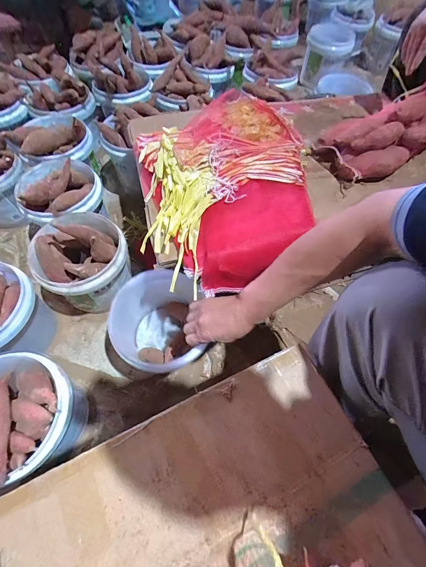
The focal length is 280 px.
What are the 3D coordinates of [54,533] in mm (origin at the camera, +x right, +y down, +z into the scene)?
(-175, 277, 308)

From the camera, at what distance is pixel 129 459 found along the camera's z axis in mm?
343

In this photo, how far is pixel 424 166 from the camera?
2.200 feet

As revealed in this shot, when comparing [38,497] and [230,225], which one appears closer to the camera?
[38,497]

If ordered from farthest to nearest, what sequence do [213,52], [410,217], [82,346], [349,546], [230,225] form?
[213,52]
[82,346]
[230,225]
[349,546]
[410,217]

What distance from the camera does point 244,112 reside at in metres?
0.657

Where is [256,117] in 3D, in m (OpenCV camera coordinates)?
(0.102, -0.387, 0.651)

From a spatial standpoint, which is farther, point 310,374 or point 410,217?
point 310,374

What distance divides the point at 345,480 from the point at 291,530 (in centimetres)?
8.7

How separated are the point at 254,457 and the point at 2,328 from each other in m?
0.532

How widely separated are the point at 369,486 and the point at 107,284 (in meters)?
0.600

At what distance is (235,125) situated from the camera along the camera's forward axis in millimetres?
630

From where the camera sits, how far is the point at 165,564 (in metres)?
0.302

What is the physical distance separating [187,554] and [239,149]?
67.0 cm

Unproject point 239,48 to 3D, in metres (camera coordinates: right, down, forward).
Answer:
(0.117, -1.042, 1.234)

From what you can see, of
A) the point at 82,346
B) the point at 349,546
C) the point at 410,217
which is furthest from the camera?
the point at 82,346

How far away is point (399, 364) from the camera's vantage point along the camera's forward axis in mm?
304

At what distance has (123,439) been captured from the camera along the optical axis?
0.352 meters

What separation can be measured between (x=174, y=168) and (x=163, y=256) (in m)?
0.187

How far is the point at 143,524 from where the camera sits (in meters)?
0.316

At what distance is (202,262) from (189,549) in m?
0.384

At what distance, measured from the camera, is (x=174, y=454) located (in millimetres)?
349

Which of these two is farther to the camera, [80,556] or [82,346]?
[82,346]
